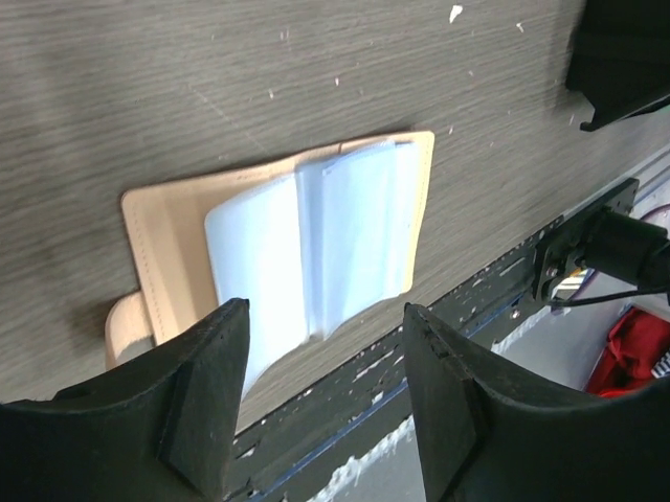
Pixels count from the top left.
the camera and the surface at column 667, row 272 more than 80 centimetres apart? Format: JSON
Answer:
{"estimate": false}
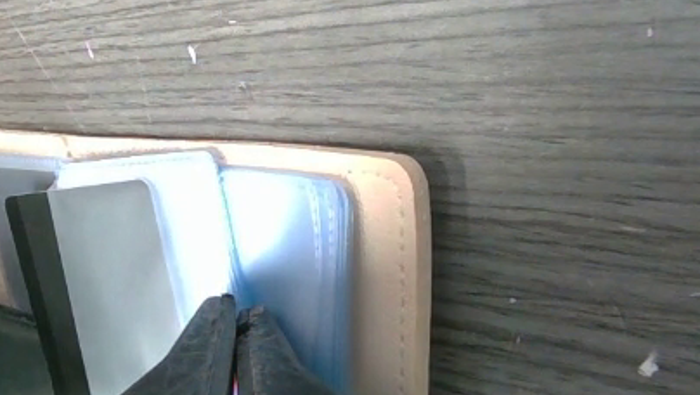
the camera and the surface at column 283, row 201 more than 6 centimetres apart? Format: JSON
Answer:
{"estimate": true}
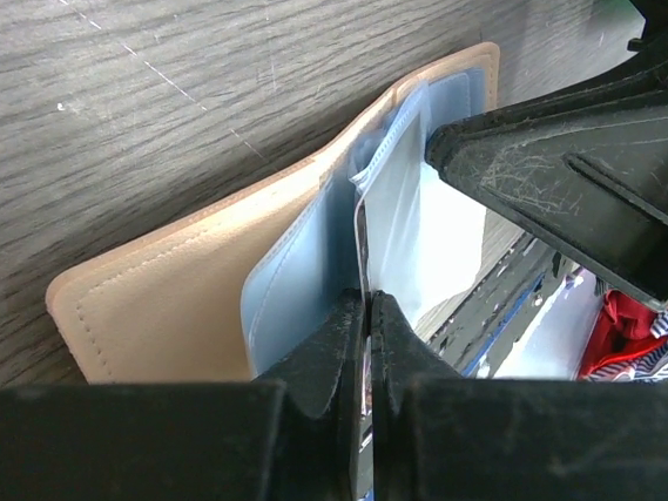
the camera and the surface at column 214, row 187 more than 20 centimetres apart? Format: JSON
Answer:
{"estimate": false}
